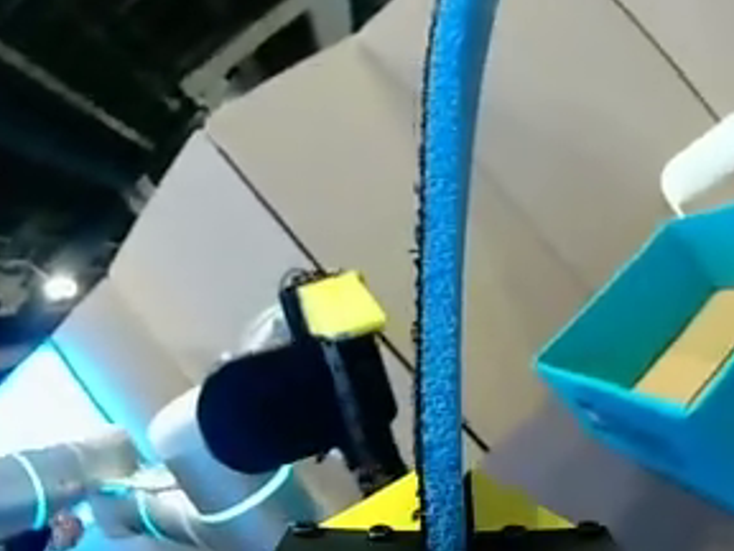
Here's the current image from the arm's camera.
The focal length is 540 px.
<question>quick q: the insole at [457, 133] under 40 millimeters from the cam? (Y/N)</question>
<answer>N.</answer>
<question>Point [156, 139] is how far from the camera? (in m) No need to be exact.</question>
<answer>Depth: 5.96 meters.</answer>
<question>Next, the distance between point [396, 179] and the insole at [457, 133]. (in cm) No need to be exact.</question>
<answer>My estimate is 175 centimeters.</answer>
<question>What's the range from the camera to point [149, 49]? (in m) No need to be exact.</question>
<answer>About 4.79 meters.</answer>
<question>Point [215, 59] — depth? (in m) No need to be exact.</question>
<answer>Roughly 5.55 meters from the viewpoint.</answer>
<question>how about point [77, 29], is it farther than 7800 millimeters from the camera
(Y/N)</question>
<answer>N.</answer>
